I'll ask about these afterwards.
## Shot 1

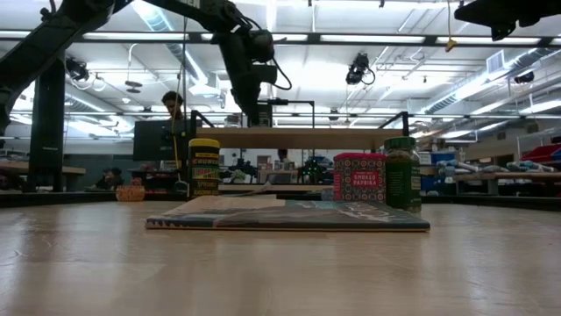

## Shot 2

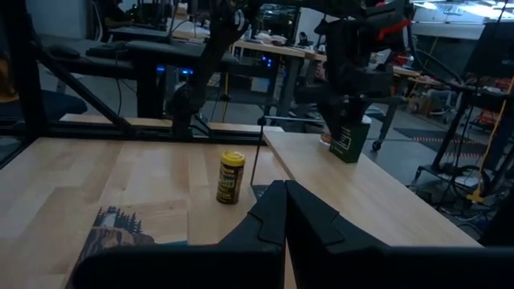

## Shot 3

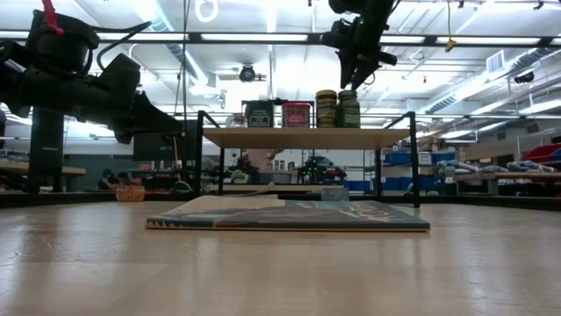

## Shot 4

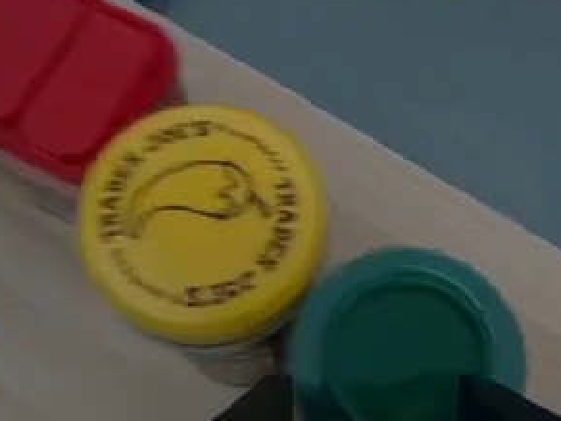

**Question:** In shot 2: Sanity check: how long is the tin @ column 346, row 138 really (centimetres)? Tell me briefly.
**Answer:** I'd guess 7.4 centimeters.

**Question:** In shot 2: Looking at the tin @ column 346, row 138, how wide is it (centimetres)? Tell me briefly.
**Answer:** The tin @ column 346, row 138: about 4.5 centimeters.

